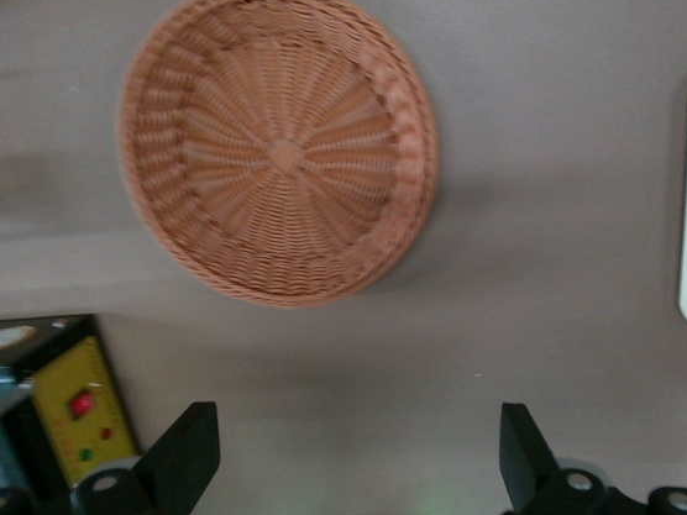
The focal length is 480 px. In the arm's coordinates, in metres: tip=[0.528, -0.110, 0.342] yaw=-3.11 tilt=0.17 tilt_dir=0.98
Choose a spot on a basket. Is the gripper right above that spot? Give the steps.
Basket: at (281, 140)
Going straight down, the gripper lands at: (414, 220)
Error right in the image ≈ -0.137 m
Error up in the image ≈ 0.068 m
Image right, in the arm's axes = (cos(yaw), sin(yaw)) = (cos(-3.11), sin(-3.11)) = (-1.000, -0.032)
Image up, in the arm's axes = (-sin(yaw), cos(yaw)) = (0.032, -1.000)
Move = error right * image right + error up * image up = -0.137 * (-1.000, -0.032) + 0.068 * (0.032, -1.000) = (0.139, -0.064) m
Target = tip + move = (0.528, -0.110) + (0.139, -0.064) = (0.667, -0.174) m
Length of the move = sqrt(0.139^2 + (-0.064)^2) = 0.153 m
Lined up (within 0.02 m)? 0.153 >= 0.02, so no
